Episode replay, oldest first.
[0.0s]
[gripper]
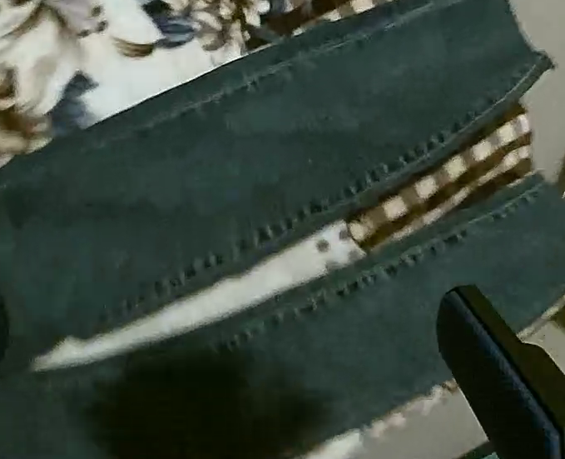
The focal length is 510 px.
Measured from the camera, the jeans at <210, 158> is 12.4 in away.
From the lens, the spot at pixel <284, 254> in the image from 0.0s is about 12.7 in away.
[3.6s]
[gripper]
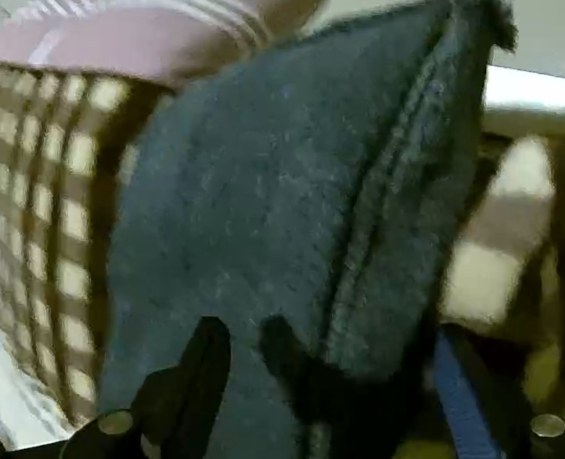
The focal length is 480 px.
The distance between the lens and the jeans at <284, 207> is 4.5 in.
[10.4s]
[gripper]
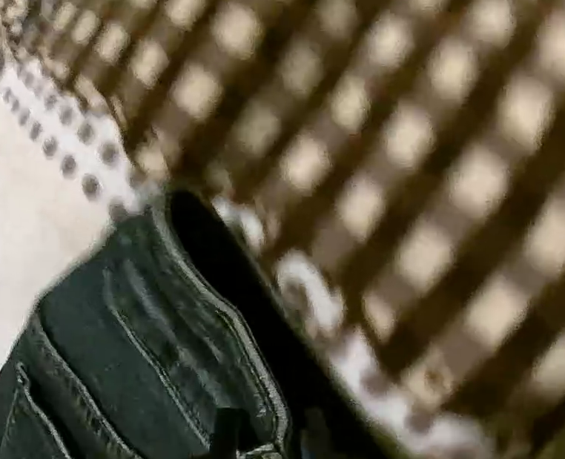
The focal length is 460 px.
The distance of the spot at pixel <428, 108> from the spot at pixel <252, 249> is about 3.3 in.
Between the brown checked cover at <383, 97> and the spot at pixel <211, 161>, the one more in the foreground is the brown checked cover at <383, 97>.
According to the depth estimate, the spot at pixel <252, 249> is 7.0 in from the camera.
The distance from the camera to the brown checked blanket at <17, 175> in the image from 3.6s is 9.4 in.
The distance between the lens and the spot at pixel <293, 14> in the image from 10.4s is 6.9 in.
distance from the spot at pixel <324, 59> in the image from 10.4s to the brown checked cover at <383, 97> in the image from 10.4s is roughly 1.2 in
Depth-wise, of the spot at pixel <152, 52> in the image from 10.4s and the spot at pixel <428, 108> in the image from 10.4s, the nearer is the spot at pixel <428, 108> in the image from 10.4s.
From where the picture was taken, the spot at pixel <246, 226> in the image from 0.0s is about 12.4 in away.
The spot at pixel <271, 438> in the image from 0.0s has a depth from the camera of 12.7 in.
